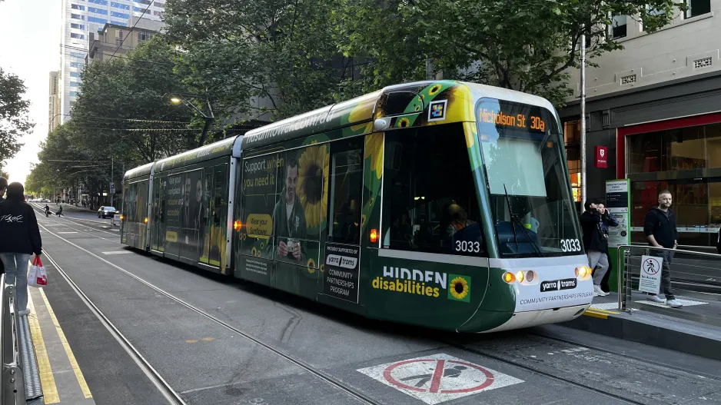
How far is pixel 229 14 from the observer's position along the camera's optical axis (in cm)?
2370

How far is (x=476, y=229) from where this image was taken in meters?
5.73

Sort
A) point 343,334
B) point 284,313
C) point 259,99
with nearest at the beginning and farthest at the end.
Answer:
1. point 343,334
2. point 284,313
3. point 259,99

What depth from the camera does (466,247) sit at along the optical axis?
581cm

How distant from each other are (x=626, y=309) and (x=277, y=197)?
572 centimetres

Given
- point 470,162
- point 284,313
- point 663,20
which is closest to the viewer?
point 470,162

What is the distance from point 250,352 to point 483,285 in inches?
106

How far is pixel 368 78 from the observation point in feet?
57.1

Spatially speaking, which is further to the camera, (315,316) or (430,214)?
(315,316)

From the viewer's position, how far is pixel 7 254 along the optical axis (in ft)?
23.2

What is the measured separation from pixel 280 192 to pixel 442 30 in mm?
5840

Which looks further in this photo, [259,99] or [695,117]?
[259,99]

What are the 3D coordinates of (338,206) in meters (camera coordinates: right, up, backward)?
(-0.31, -0.05, -7.45)

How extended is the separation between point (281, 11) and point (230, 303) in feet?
58.3

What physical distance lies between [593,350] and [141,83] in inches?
1237

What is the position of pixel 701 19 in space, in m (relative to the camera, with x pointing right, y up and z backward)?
(9.20, 4.94, -14.23)

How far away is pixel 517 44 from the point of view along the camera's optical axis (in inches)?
476

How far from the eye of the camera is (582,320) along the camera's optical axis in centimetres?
744

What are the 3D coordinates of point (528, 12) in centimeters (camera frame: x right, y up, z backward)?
(343, 387, -1077)

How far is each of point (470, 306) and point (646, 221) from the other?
14.2ft

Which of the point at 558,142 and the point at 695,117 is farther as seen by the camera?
the point at 695,117

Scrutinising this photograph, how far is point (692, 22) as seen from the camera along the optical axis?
14445mm

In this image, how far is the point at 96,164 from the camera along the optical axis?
63.2m
